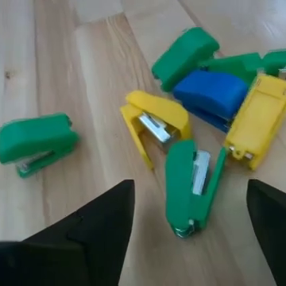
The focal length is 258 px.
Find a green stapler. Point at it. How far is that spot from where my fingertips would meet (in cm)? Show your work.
Where the fingertips would meet: pixel (193, 190), depth ~ 11.0 cm
Green stapler: pixel (187, 187), depth ~ 10.3 cm
Ahead = object depth - fingertip depth = 10.3 - 11.0 = -0.7 cm
Right of the fingertips ~ -0.3 cm
Down from the fingertips ~ -0.2 cm
Straight-line distance = sqrt(ahead**2 + right**2 + down**2) = sqrt((-0.7)**2 + (-0.3)**2 + (-0.2)**2) = 0.8 cm
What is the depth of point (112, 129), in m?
0.147
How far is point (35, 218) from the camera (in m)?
0.126
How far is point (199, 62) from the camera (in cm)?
14.0
